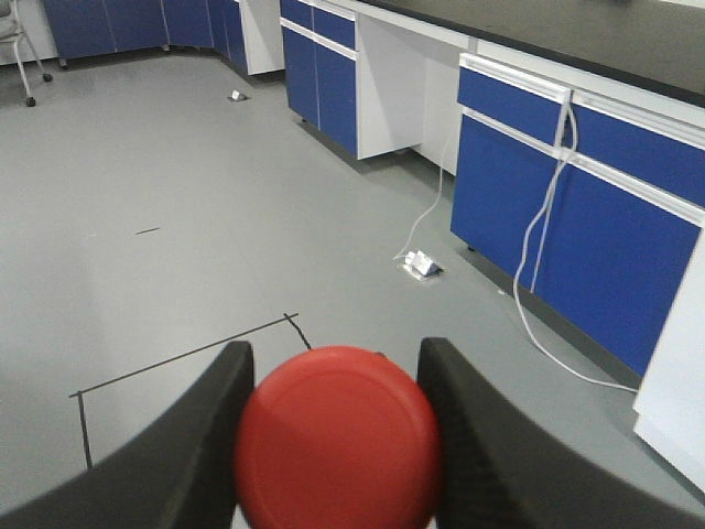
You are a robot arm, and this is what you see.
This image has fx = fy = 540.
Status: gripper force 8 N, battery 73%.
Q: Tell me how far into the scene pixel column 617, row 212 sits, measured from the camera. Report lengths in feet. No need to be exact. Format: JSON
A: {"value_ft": 4}
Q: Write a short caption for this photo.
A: A gripper holds a round red object above a grey floor marked with dark lines, with blue and white cabinets nearby.
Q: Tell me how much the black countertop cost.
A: I can't tell what the countertop cost from a photo.
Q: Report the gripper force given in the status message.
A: The gripper force is 8 N.
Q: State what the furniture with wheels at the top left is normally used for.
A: It is a chair, which is normally used for sitting on.
